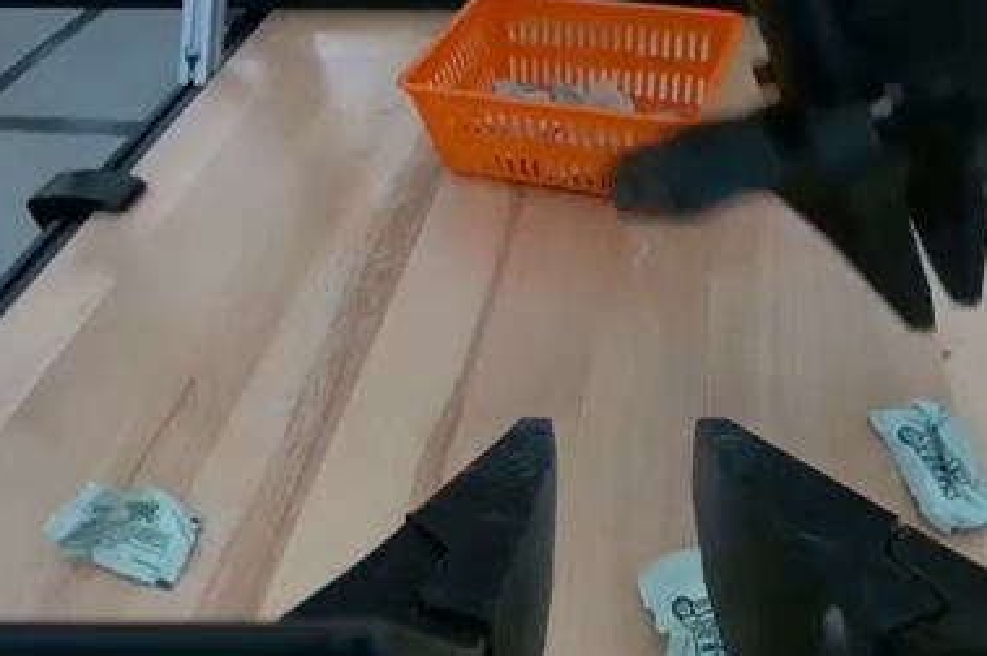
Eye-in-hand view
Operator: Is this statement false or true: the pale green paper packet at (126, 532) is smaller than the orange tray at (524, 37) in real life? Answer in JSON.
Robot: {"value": "true"}
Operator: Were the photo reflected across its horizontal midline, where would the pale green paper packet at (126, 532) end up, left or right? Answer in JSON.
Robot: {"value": "left"}
